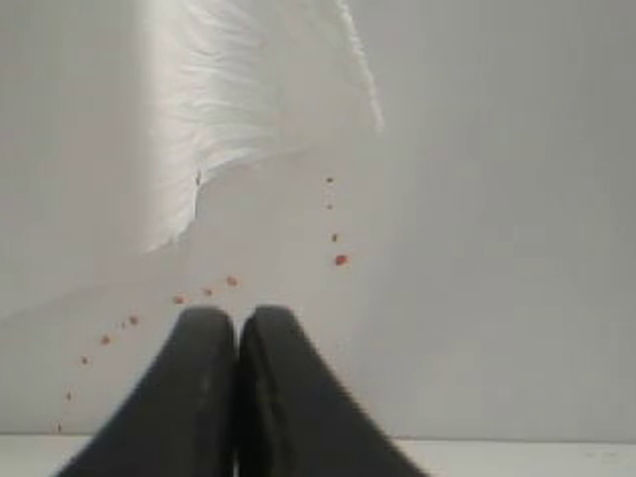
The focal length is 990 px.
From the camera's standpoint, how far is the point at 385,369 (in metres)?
0.73

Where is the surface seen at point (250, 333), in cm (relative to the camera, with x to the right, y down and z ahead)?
(-0.7, 1.0, 11.0)

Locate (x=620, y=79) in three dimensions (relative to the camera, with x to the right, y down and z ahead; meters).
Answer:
(0.188, -0.100, 0.637)

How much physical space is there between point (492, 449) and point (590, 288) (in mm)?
134

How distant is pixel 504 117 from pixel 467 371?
18.7 centimetres

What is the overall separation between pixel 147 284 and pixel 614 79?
34.3 cm

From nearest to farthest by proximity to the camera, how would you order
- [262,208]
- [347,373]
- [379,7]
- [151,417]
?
[151,417] < [379,7] < [262,208] < [347,373]

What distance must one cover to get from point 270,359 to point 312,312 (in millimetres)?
616

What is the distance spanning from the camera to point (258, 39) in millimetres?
633

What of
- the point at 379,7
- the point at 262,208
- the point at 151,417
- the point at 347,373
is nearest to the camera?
the point at 151,417

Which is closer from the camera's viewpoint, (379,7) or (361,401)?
(379,7)

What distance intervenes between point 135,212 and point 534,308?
0.28m

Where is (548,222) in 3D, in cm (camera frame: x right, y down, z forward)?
(15.1, -1.2, 67.9)

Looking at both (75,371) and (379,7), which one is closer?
(379,7)

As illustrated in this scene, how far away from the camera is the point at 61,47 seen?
0.64 meters

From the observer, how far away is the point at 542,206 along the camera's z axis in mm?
674

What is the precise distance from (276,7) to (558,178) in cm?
21.5

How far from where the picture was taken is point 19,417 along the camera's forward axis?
76.1 cm

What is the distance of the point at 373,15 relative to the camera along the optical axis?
0.63m

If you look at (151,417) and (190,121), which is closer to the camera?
(151,417)

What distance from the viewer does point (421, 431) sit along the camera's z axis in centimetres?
74.7

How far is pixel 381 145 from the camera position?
664 millimetres

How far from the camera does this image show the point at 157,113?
62.4cm
